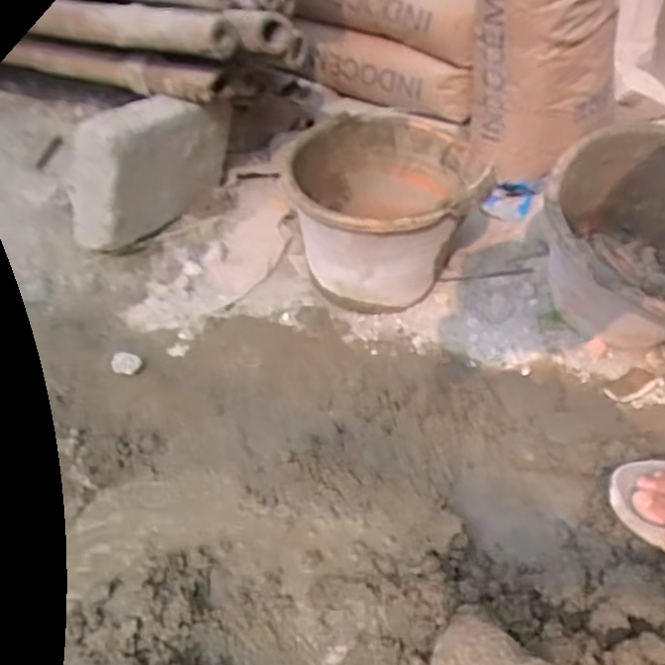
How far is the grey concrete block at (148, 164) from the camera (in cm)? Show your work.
Endpoints: (66, 174), (222, 174)
Physical size: about 25.9 cm
Size in the image = 222 - 66 = 156 px
Focal length: about 680 px
Depth = focal length * physical size / size in the image = 680 * 25.9 / 156 = 112.9 cm
